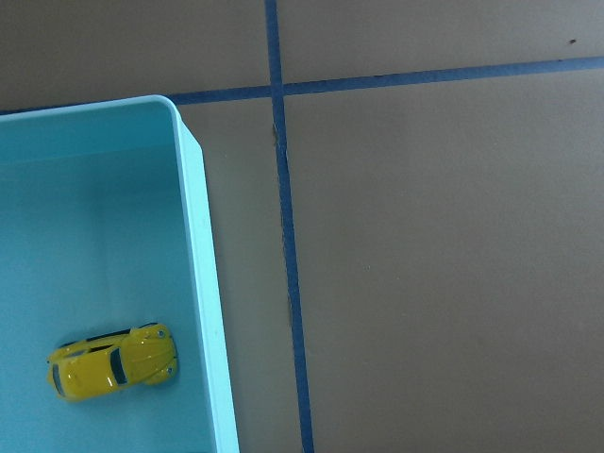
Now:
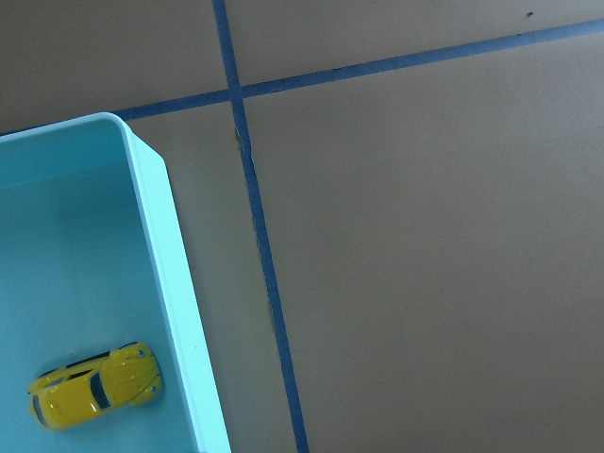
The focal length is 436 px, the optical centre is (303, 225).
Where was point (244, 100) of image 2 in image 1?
[285, 97]
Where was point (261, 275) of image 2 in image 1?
[284, 269]
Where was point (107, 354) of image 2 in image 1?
[127, 331]
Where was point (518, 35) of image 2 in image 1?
[559, 60]
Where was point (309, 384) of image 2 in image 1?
[320, 381]
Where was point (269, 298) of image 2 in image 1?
[289, 293]
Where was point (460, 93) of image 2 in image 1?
[496, 112]
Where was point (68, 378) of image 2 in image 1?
[88, 351]
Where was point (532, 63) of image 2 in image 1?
[570, 89]
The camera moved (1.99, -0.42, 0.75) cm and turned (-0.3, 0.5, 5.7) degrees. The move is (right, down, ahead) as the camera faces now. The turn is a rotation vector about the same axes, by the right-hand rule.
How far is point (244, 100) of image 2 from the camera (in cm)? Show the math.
Same point in image 1: (285, 97)
Lens distortion: small
Corrected for the turn = (285, 97) rotated by (0.3, -0.5, -5.7) degrees = (268, 97)
Shift in x = 268 − 244 = 24 px
Pixels from centre = 268 − 303 = -35 px
Depth = (focal length × move right − pixels from centre × move ahead) ÷ shift = (436 × 1.99 − (-35) × 0.75) ÷ 24 = (867.64 − (-26.25)) ÷ 24 = 893.89 ÷ 24 = 37.2 cm
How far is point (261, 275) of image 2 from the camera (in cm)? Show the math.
Same point in image 1: (284, 269)
Lens distortion: small
Corrected for the turn = (284, 269) rotated by (0.3, -0.5, -5.7) degrees = (285, 269)
Shift in x = 285 − 261 = 24 px
Pixels from centre = 285 − 303 = -18 px
Depth = (focal length × move right − pixels from centre × move ahead) ÷ shift = (436 × 1.99 − (-18) × 0.75) ÷ 24 = (867.64 − (-13.5)) ÷ 24 = 881.14 ÷ 24 = 36.7 cm
